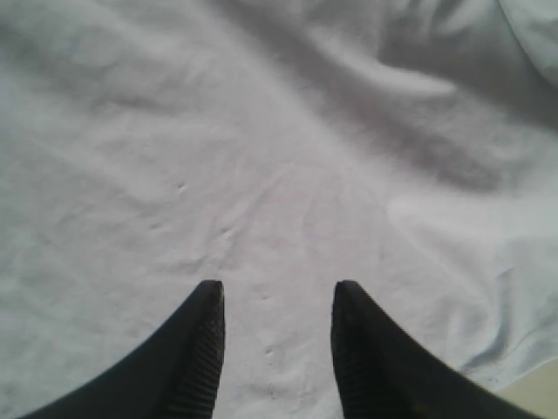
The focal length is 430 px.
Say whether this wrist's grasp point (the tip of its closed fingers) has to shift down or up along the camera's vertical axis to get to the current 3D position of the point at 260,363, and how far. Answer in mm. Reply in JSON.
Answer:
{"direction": "down", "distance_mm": 67}

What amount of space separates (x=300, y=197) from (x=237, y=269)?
0.174 feet

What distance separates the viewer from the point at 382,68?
225 mm

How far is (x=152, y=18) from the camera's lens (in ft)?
0.695

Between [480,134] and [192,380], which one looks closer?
[192,380]

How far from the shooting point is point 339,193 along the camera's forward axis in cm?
23.5

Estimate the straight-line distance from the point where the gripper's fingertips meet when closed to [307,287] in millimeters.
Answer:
127

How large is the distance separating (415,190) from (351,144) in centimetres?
4.2

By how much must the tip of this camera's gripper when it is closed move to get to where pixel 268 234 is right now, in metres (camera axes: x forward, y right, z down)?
(0.116, -0.005, -0.009)

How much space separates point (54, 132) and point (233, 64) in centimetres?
9.6

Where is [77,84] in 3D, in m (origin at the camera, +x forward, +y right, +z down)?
(0.215, -0.099, -0.054)

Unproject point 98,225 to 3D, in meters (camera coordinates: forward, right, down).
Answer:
(0.229, -0.095, 0.018)

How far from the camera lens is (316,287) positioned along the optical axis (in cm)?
24.4

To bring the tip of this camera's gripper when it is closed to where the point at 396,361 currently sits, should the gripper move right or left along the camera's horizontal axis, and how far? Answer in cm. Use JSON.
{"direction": "right", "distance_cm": 2.2}

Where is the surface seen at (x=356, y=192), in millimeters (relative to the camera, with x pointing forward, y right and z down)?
(236, 43, 0)

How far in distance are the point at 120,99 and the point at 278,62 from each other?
0.268 feet

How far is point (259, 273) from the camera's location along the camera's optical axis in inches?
9.44

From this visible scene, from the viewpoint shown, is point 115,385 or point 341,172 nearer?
point 115,385

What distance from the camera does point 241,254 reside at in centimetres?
23.7

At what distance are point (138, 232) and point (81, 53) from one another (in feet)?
0.308

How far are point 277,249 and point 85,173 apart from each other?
109mm

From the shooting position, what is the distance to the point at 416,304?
9.91 inches

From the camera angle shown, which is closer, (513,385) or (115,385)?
(115,385)

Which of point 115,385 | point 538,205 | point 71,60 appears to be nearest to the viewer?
point 115,385

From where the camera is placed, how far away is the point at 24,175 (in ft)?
0.727

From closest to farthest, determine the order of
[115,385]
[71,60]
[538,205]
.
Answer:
[115,385], [71,60], [538,205]

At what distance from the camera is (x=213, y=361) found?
102 millimetres
